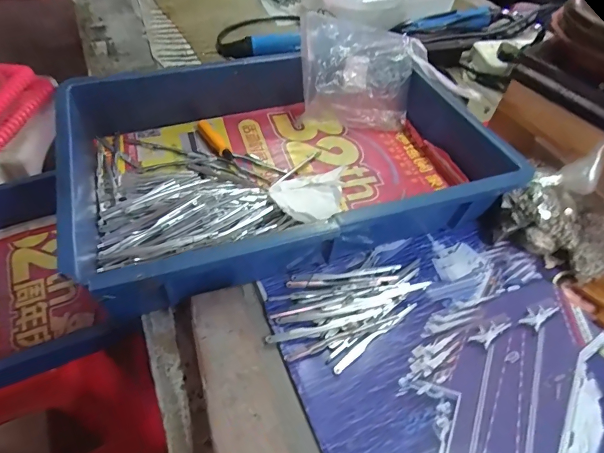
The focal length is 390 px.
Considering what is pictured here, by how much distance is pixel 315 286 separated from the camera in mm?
363

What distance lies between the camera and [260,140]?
0.497 m

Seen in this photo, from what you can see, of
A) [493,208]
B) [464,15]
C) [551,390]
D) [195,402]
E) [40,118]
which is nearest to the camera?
[195,402]

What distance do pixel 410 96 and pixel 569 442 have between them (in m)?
0.399

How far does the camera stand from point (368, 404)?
12.17 inches

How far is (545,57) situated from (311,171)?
276 mm

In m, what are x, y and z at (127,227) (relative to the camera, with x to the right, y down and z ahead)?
(-0.166, 0.001, 0.359)

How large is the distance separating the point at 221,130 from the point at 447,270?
0.324 meters

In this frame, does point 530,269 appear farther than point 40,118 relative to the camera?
No

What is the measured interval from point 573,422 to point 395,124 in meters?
0.375

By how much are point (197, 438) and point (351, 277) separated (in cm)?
18.5

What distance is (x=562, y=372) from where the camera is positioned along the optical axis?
34.4cm

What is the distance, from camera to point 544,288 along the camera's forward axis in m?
0.400

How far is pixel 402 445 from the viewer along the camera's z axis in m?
0.293

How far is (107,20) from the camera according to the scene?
2.288 ft

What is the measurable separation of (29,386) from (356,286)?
42.7 cm

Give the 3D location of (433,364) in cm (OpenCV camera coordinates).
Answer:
(11.1, 11.7, 33.7)

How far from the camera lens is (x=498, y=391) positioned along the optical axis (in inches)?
12.88

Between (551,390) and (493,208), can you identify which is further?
(493,208)

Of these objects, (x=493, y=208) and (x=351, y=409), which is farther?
(x=493, y=208)

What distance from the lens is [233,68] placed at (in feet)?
1.580

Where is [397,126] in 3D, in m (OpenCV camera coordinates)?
(0.129, -0.136, 0.534)

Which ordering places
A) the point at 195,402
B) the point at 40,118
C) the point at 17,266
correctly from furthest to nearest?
the point at 40,118, the point at 17,266, the point at 195,402
